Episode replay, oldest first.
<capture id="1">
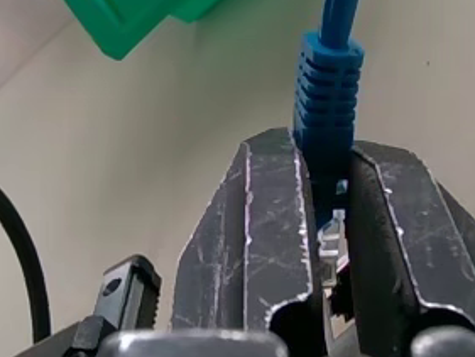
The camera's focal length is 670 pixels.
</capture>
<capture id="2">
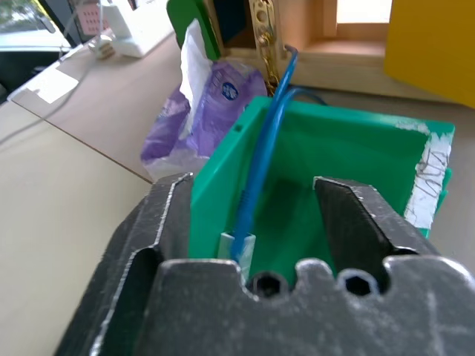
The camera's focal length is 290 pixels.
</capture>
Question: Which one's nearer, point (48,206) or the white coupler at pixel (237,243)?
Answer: The white coupler at pixel (237,243)

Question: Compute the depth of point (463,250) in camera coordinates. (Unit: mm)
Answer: Roughly 174mm

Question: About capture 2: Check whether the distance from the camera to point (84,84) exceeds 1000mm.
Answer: No

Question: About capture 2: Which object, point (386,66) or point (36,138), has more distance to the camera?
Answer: Point (36,138)

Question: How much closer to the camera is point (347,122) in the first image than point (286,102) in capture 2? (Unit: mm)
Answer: 115mm

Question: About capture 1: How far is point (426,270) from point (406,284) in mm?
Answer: Roughly 3mm

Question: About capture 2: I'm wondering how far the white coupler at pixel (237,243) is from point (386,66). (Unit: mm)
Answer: Roughly 184mm

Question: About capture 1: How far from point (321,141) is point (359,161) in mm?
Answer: Roughly 5mm

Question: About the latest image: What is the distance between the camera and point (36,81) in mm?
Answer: Roughly 589mm

